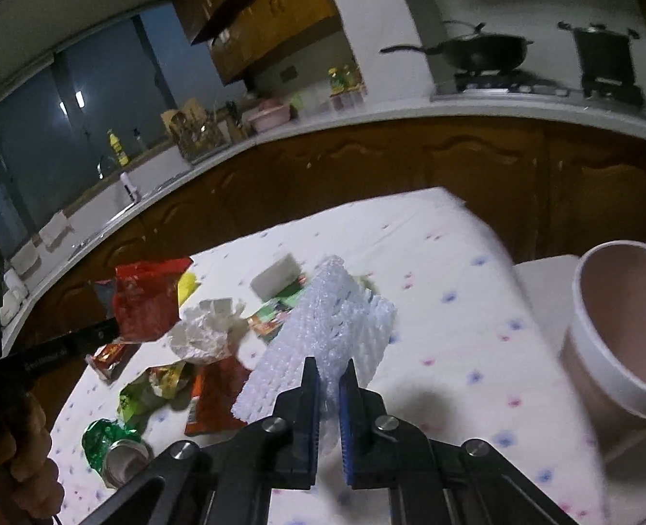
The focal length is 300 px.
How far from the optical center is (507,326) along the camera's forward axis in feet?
0.745

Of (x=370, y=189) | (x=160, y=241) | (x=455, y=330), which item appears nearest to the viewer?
(x=455, y=330)

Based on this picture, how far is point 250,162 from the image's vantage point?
1.527 meters

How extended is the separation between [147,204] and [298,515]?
1437 mm

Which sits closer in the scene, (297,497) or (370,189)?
(297,497)

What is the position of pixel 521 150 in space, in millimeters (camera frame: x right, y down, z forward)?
(501, -298, 600)

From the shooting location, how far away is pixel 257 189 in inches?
61.81

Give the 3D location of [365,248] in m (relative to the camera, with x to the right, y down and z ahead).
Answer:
(0.059, -0.020, 0.412)

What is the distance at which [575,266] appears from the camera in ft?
1.634

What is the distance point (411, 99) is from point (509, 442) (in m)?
1.119

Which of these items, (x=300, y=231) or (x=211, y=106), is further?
(x=211, y=106)

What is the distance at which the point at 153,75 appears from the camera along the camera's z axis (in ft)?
5.148

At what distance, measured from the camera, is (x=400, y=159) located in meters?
0.925

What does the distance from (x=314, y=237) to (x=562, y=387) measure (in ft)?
1.341

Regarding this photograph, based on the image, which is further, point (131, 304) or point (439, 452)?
point (131, 304)

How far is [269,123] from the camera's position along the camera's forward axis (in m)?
1.861

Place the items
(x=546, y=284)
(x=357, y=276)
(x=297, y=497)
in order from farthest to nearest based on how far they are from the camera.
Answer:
1. (x=546, y=284)
2. (x=357, y=276)
3. (x=297, y=497)

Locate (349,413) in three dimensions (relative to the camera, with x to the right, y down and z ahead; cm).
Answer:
(0.8, 4.5, 8.1)

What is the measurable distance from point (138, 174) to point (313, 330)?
1.906 m

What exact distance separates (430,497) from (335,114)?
1.355 meters

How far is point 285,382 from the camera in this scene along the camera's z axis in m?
0.133

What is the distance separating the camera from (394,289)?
32.3 centimetres

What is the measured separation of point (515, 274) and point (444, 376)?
0.520 feet
